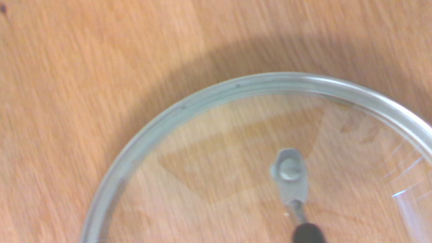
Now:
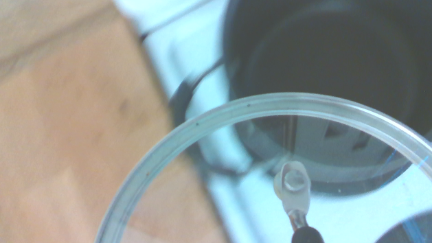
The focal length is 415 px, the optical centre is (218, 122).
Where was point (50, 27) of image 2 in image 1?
out of view
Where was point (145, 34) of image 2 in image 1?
out of view
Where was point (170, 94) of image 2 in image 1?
out of view
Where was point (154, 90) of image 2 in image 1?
out of view
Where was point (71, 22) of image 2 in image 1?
out of view
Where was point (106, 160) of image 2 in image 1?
out of view
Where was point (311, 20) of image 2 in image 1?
out of view
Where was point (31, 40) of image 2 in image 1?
out of view
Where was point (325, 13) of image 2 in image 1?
out of view
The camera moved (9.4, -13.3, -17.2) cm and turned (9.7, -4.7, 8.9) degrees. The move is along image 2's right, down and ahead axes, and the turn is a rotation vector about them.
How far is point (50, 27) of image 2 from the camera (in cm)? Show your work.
Same point in image 1: out of view, so can't triangulate
Estimated depth ≈ 40.3 cm
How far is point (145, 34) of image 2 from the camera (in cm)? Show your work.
Same point in image 1: out of view, so can't triangulate
Estimated depth ≈ 40.2 cm
